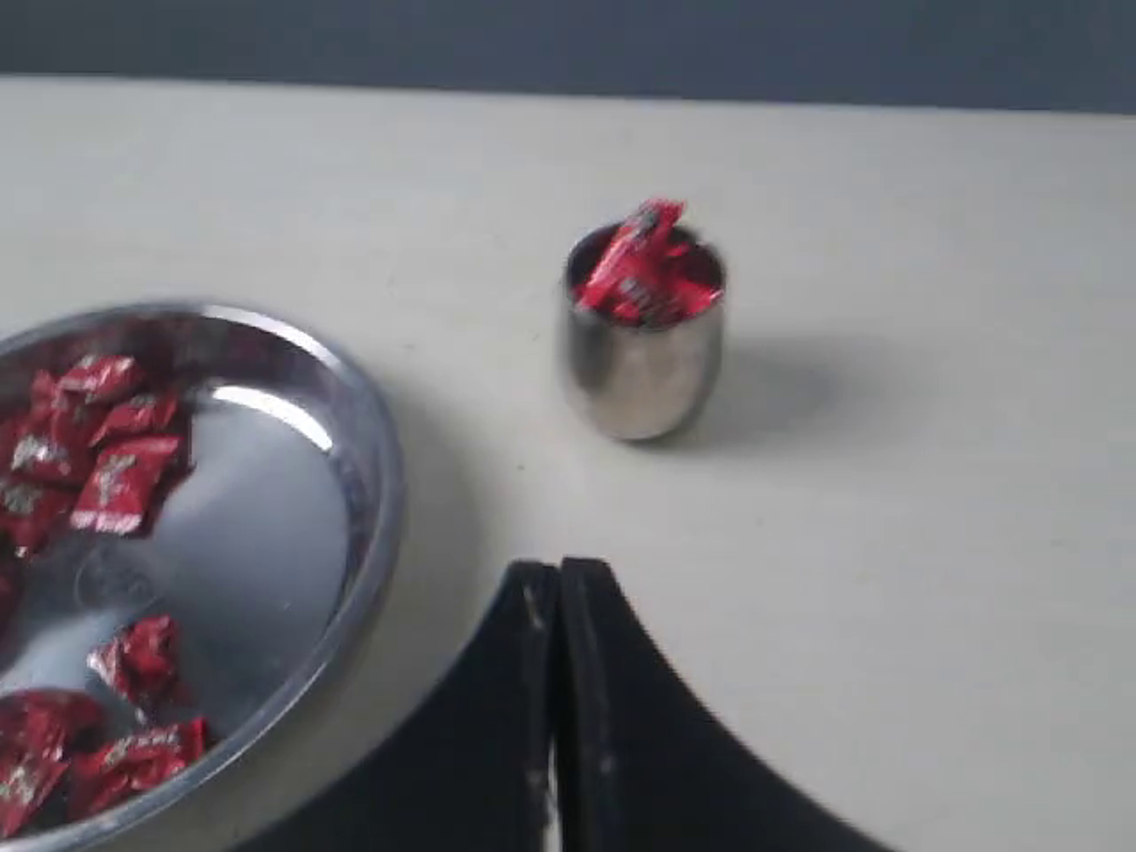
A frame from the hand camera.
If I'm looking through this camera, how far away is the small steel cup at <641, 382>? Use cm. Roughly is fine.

~36 cm

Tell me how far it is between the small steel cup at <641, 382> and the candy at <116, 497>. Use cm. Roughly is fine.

~23 cm

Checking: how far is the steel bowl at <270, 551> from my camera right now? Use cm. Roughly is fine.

~37 cm

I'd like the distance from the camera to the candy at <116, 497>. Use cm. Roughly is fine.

~38 cm

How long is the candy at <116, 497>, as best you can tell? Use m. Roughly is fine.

~0.04 m

